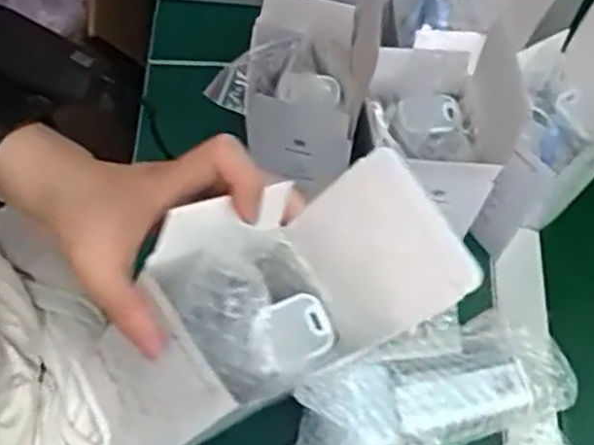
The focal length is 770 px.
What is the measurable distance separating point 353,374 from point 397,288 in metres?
0.210

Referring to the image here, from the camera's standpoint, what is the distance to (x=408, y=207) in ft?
1.022

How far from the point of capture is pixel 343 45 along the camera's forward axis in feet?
1.638

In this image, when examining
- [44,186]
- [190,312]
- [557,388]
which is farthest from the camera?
[557,388]

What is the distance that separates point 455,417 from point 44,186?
319 mm

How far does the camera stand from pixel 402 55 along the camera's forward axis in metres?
0.477

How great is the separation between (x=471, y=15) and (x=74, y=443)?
0.358 metres

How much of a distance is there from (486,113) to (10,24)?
274 millimetres

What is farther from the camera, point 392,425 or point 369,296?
point 392,425

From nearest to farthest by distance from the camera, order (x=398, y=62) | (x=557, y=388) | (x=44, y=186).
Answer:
(x=44, y=186) → (x=398, y=62) → (x=557, y=388)

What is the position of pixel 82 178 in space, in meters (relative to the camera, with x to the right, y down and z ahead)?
(-0.100, -0.021, 0.369)

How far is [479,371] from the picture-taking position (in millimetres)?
557

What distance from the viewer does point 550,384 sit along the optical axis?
0.558 meters

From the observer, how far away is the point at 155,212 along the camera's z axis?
33.9cm

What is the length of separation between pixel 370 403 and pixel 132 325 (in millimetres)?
223

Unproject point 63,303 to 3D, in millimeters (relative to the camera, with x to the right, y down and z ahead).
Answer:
(-143, 49, 491)

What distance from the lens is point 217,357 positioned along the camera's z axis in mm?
339

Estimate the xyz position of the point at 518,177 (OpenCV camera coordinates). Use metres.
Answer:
(0.147, -0.030, 0.500)

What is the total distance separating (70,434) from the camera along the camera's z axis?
46.1cm

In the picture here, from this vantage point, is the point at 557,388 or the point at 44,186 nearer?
the point at 44,186

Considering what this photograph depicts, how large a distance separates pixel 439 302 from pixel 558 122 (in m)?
0.228

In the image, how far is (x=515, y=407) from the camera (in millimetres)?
546

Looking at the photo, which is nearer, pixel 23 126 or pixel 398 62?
pixel 23 126
